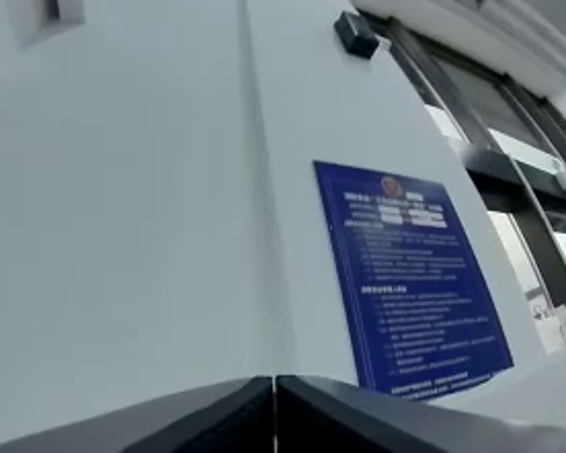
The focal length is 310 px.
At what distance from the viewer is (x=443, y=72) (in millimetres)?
1900

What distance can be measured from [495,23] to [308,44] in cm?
337.9

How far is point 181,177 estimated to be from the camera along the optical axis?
417 mm

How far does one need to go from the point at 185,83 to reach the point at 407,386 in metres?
0.611

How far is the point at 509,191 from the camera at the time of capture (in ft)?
4.429

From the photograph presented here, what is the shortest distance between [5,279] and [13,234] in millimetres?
59

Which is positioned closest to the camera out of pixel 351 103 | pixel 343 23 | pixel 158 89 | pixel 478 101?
pixel 158 89

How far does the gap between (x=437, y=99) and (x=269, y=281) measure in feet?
6.646

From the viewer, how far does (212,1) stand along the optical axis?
2.685ft

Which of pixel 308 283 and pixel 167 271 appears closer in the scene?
pixel 167 271

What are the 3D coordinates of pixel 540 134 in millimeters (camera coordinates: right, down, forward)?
(2616, -934, 2580)

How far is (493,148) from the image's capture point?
1.534 metres

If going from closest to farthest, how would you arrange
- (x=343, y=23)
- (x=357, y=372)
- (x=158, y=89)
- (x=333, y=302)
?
(x=357, y=372), (x=333, y=302), (x=158, y=89), (x=343, y=23)

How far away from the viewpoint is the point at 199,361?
0.964ft

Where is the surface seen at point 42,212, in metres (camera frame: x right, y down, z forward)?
(-0.298, -0.018, 0.324)

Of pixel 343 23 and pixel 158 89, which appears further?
pixel 343 23

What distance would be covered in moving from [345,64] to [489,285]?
65.0 cm

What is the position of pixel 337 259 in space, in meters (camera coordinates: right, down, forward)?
(0.073, 0.044, 0.413)

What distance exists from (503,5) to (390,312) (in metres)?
3.957

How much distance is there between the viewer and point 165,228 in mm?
365

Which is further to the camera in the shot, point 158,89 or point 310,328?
point 158,89

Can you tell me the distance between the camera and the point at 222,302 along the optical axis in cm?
33.7

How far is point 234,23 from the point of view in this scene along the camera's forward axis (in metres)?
0.753
